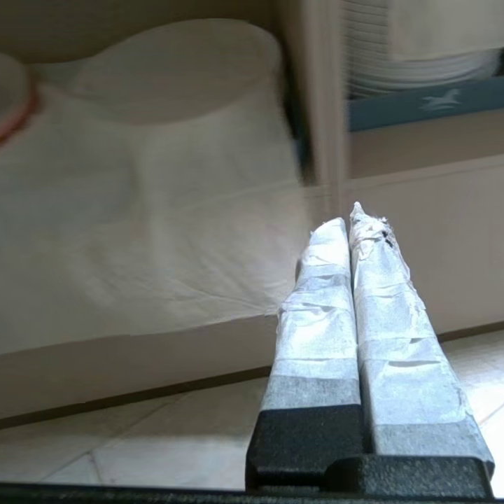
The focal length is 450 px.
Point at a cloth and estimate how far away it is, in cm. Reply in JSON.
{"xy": [115, 228], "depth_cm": 45.8}
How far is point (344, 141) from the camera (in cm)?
44.8
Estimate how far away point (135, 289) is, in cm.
47.7
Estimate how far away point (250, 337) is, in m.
0.68
